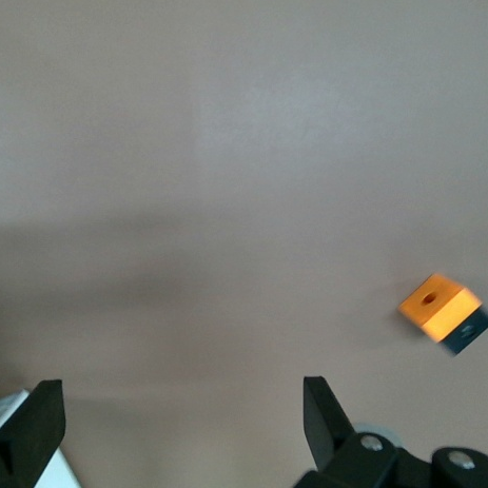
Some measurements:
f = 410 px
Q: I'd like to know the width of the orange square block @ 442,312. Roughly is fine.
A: 8 cm
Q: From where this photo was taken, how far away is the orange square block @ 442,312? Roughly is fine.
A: 52 cm
